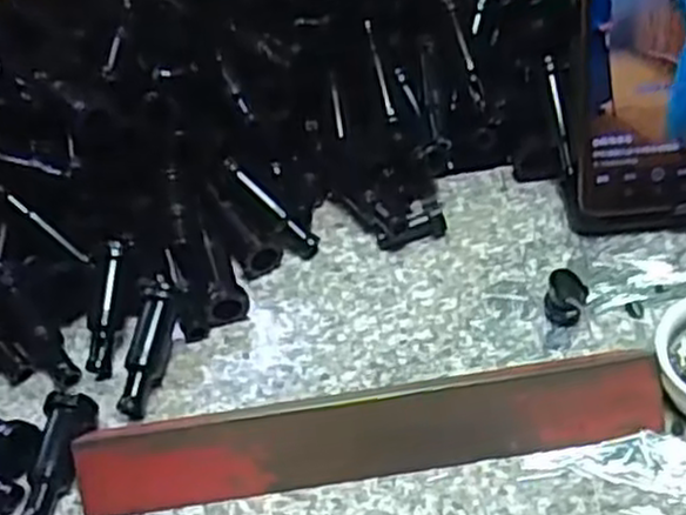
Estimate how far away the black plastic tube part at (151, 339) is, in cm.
43.4
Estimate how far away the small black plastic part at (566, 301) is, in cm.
43.2
